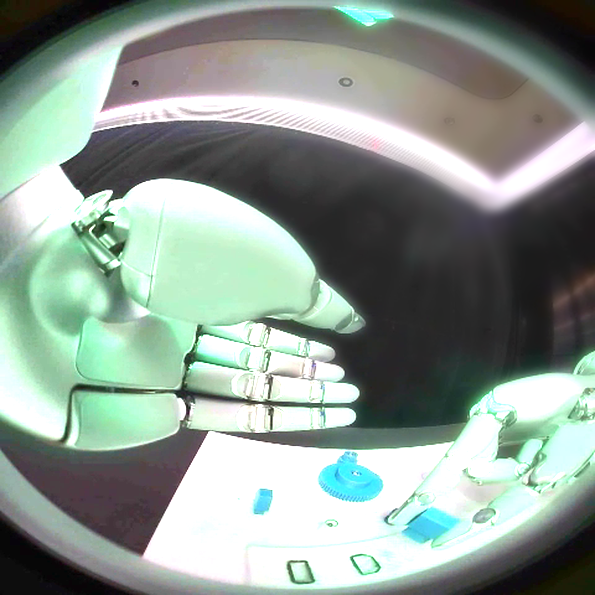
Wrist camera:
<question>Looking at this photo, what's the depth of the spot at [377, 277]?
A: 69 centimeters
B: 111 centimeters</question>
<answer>A</answer>
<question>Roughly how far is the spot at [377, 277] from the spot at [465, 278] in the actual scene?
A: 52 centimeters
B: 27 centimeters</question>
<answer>A</answer>
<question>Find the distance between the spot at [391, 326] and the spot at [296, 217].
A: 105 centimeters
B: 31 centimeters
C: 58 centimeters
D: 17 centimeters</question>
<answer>C</answer>
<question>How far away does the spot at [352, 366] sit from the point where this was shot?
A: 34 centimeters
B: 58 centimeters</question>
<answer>B</answer>
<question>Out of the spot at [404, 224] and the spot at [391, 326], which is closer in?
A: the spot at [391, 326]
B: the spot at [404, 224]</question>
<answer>A</answer>
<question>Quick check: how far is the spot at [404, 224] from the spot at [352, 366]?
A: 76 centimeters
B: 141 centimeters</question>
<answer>A</answer>
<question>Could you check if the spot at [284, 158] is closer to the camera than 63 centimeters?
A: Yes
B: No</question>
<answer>B</answer>
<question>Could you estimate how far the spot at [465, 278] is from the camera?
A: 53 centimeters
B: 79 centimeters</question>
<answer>B</answer>
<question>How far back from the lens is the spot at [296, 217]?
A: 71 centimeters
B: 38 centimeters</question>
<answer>A</answer>
